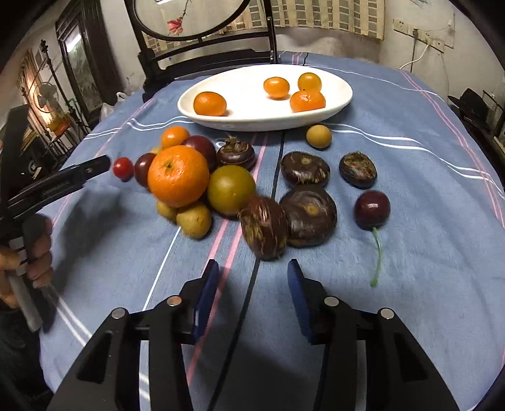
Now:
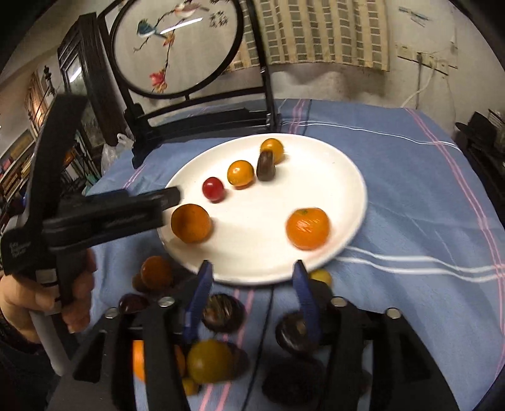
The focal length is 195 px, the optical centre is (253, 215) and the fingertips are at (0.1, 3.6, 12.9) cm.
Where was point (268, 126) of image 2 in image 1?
[271, 61]
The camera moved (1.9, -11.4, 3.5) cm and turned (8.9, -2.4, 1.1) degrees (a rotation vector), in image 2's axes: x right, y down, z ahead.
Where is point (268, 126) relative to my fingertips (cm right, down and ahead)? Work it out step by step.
Same point in image 1: (271, 61)
Lens distortion: too large to triangulate
Estimated depth ~ 31.1 cm
Right of the camera ~ 2.6 cm
Down from the camera ~ -15.3 cm
From the fingertips = (right, down, depth) - fingertips = (2.6, -15.3, 31.1) - (0.1, 3.6, 12.9) = (2.5, -18.9, 18.2) cm
Between the fingers? no
